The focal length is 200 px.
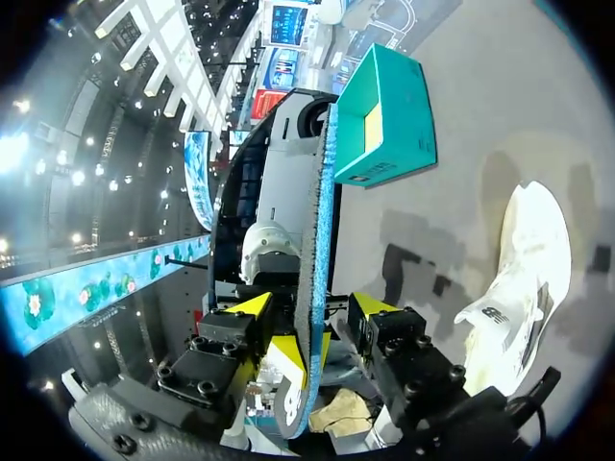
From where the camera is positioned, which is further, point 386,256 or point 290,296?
point 386,256

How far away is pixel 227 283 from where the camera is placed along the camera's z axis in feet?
8.01

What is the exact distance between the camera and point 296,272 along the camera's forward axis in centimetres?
20.9

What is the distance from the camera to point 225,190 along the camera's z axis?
8.037 feet

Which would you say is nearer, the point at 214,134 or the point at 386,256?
the point at 386,256

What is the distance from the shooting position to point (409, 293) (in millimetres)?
402

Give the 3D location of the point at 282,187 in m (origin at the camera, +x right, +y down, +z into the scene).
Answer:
(-0.379, -0.420, 2.510)

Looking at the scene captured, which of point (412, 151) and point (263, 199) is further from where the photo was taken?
point (263, 199)

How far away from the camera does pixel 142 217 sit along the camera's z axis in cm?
424.7

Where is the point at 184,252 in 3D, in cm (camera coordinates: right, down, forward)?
(-437.4, 106.0, 598.2)

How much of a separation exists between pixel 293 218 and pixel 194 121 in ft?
19.41

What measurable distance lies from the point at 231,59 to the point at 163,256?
7.51 metres

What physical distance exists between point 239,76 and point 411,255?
8.23m

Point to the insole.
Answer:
(317, 212)

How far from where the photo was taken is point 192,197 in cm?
558.8

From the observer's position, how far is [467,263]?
260 millimetres

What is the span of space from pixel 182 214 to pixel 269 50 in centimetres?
666.4

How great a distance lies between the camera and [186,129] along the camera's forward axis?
206.55 inches
